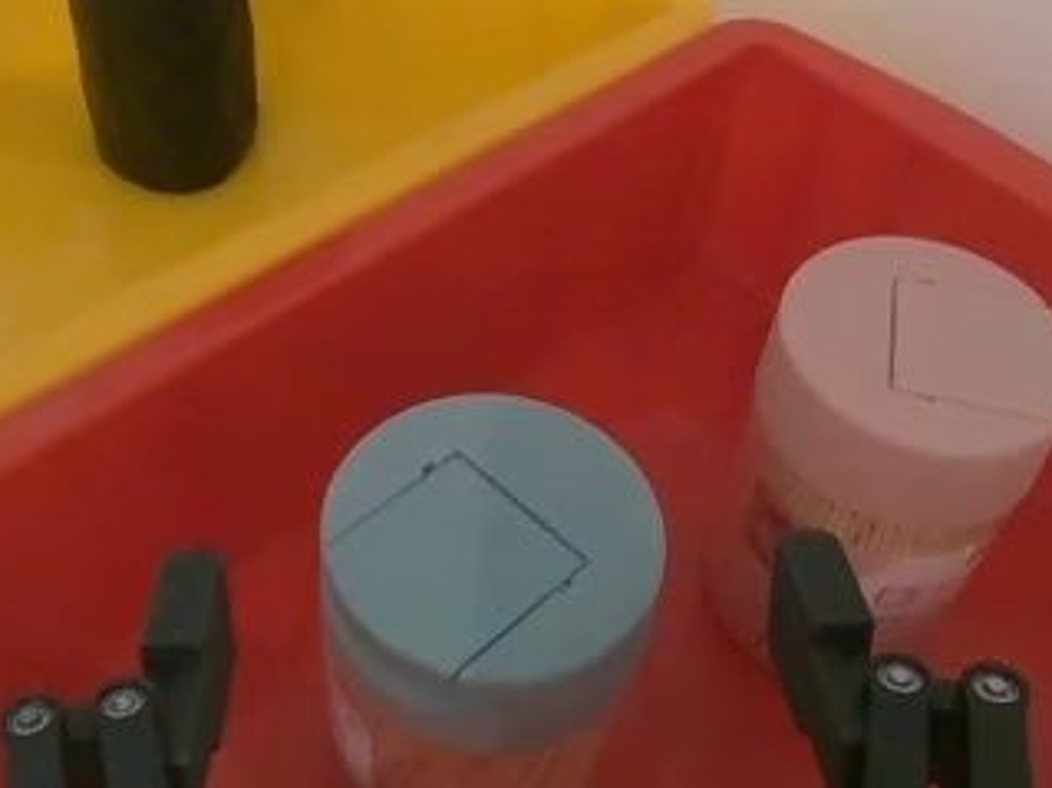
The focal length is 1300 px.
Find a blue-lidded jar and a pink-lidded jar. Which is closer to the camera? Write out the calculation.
Blue-lidded jar: at (489, 568), depth ~ 18.3 cm
Pink-lidded jar: at (908, 400), depth ~ 21.1 cm
Comparison: 18.3 < 21.1
Closer to the camera: blue-lidded jar
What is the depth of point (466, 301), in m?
0.30
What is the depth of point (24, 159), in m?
0.39
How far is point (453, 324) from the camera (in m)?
0.30
